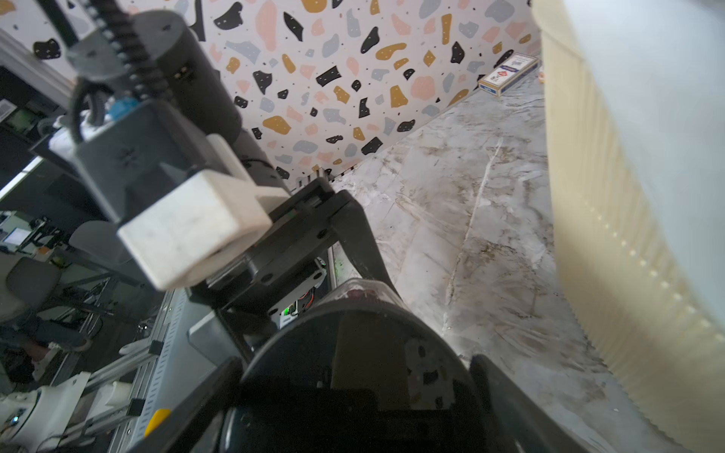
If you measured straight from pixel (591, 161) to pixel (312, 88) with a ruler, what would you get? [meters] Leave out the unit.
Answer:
0.556
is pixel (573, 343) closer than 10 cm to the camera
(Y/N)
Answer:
N
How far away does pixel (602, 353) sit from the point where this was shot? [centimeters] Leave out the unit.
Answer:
23.8
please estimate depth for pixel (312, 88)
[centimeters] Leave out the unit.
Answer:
56.7
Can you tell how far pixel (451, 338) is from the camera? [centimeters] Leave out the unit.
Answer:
32.2
